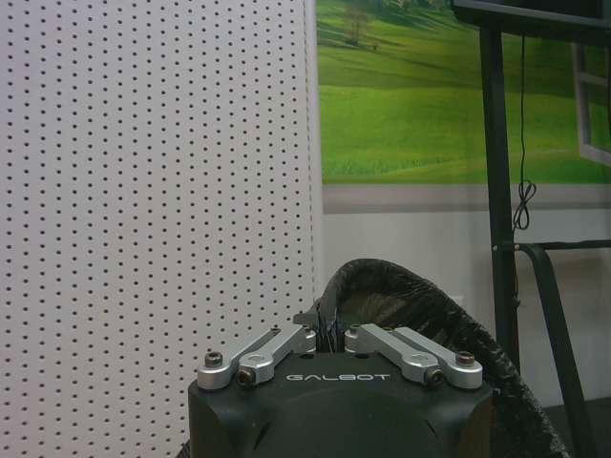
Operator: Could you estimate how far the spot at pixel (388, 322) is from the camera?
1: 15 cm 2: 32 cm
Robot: 2
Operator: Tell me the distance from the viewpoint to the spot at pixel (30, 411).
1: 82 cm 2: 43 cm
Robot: 2
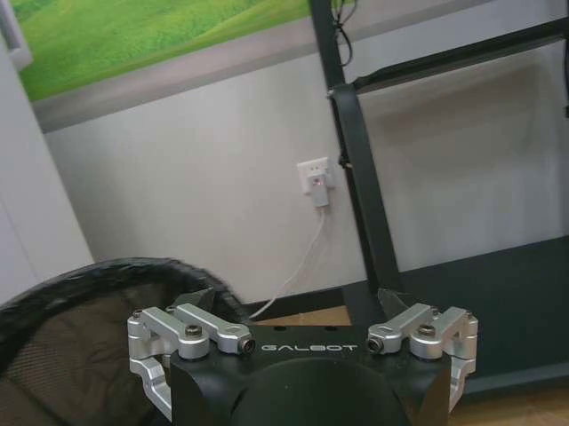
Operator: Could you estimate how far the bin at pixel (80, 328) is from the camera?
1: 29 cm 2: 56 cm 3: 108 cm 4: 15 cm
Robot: 1
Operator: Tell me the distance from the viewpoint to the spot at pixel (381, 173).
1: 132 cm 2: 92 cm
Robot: 2
